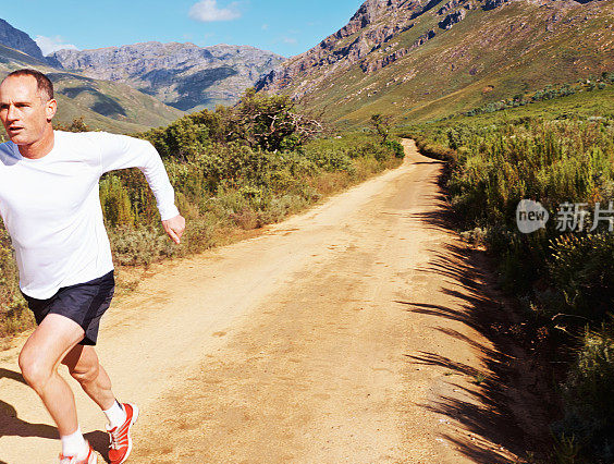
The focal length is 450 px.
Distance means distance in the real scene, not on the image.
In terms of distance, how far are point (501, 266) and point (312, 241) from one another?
410cm

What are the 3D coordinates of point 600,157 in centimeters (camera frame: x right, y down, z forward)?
(439, -112, 655)

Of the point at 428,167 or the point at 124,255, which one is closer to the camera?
the point at 124,255

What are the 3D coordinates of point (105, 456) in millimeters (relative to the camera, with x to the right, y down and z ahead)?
(-1325, 1475, 3065)

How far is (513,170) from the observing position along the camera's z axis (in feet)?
31.1

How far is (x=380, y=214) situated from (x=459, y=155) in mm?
9332

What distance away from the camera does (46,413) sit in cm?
367

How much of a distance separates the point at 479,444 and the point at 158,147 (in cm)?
5001

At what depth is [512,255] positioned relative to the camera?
7268 mm

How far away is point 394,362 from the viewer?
4461 mm

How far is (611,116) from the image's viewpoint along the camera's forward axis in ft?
90.2

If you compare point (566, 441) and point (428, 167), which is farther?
point (428, 167)

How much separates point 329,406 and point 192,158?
1301 centimetres

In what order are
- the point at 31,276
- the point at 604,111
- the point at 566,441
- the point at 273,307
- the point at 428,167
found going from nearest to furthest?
1. the point at 31,276
2. the point at 566,441
3. the point at 273,307
4. the point at 428,167
5. the point at 604,111

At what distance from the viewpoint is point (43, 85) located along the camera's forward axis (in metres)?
2.50

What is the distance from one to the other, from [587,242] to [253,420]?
14.2ft

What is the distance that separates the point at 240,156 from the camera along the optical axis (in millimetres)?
15056

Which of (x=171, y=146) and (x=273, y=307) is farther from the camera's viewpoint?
(x=171, y=146)

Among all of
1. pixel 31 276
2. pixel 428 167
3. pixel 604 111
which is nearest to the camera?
pixel 31 276

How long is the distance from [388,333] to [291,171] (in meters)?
13.7

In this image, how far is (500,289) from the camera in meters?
6.92

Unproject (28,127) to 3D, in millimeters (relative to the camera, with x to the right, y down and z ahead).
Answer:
(-1435, -539, 2356)

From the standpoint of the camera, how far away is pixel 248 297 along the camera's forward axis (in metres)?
6.50
